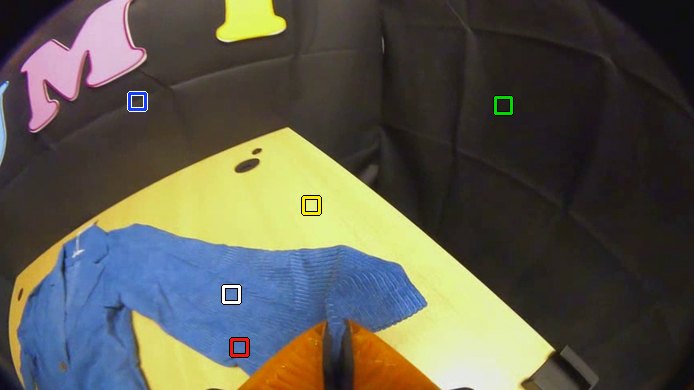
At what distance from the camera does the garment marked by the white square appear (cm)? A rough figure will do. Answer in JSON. {"result_cm": 22}
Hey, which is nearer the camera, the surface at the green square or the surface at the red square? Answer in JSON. {"result": "surface at the red square"}
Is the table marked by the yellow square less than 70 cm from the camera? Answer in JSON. {"result": true}
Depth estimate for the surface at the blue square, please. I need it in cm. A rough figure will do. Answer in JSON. {"result_cm": 38}
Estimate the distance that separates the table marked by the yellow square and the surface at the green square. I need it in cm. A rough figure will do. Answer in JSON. {"result_cm": 45}
